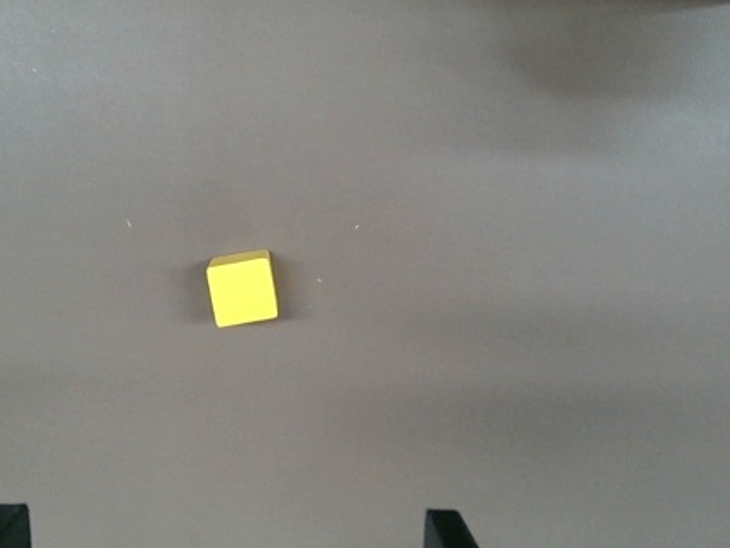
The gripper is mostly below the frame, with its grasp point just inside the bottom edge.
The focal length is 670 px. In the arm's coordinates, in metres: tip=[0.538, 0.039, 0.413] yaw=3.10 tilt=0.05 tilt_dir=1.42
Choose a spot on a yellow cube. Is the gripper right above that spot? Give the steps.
Yellow cube: at (241, 278)
Going straight down, the gripper lands at: (262, 279)
Error right in the image ≈ -0.016 m
Error up in the image ≈ 0.001 m
Image right, in the arm's axes = (cos(yaw), sin(yaw)) = (cos(3.10), sin(3.10)) = (-0.999, 0.042)
Image up, in the arm's axes = (-sin(yaw), cos(yaw)) = (-0.042, -0.999)
Move = error right × image right + error up × image up = -0.016 × (-0.999, 0.042) + 0.001 × (-0.042, -0.999) = (0.016, -0.002) m
Goal = tip + move = (0.538, 0.039) + (0.016, -0.002) = (0.554, 0.037) m
Distance to move = √(0.016² + (-0.002)²) = 0.016 m
Lined up (within 0.02 m)? 0.016 < 0.02, so yes
